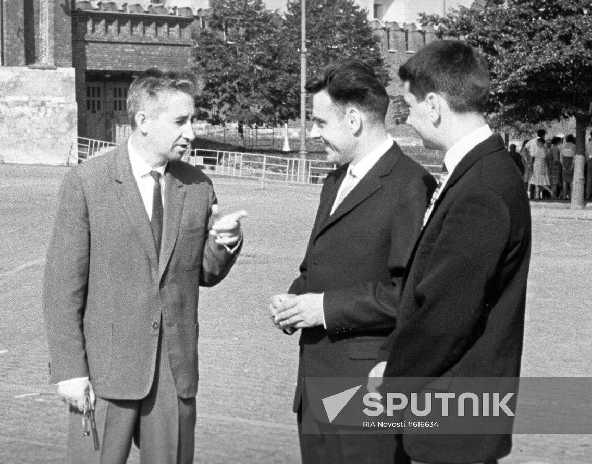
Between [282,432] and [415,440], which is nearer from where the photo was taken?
[415,440]

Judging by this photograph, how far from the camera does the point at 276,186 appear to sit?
3256 cm

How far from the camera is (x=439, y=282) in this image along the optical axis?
10.8ft

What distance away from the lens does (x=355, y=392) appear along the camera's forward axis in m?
3.91

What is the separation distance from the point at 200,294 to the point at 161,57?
118 feet

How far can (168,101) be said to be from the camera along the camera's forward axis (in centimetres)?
410

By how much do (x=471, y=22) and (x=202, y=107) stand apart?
21.1 metres

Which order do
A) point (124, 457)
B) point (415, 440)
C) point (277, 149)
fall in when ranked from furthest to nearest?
1. point (277, 149)
2. point (124, 457)
3. point (415, 440)

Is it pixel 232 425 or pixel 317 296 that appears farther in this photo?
pixel 232 425

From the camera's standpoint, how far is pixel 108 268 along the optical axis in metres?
4.06

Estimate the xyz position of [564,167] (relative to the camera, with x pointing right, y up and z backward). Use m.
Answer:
(6.84, 1.65, -28.60)

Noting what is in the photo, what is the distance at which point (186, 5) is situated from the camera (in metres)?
54.3

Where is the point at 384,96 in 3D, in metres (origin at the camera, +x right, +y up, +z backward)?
(0.33, 0.50, -4.12)

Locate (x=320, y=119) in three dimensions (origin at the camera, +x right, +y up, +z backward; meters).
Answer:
(0.09, 0.42, -4.16)

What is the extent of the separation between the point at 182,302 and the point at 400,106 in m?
39.5

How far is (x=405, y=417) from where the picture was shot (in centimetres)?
351

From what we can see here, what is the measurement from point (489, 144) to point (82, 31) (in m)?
42.7

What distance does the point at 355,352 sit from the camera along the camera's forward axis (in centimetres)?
395

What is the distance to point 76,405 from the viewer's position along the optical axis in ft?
13.0

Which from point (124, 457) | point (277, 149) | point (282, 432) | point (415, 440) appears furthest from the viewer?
point (277, 149)

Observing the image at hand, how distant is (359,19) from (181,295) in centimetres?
4705

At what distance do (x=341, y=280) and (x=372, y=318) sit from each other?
23cm
